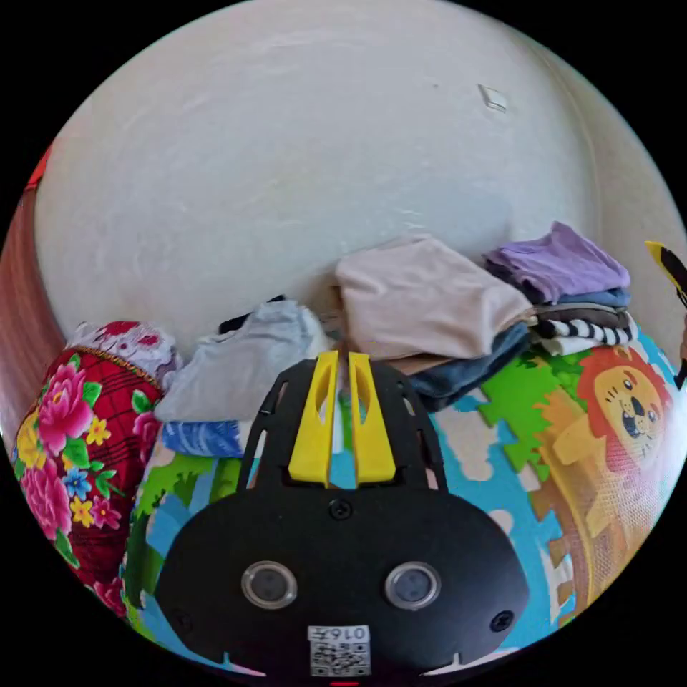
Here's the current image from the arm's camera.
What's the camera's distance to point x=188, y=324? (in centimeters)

56.6

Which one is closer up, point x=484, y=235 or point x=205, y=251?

point x=205, y=251

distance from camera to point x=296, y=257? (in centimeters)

52.0

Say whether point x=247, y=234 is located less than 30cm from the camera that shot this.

no

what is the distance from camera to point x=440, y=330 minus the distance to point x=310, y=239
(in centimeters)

-22.6

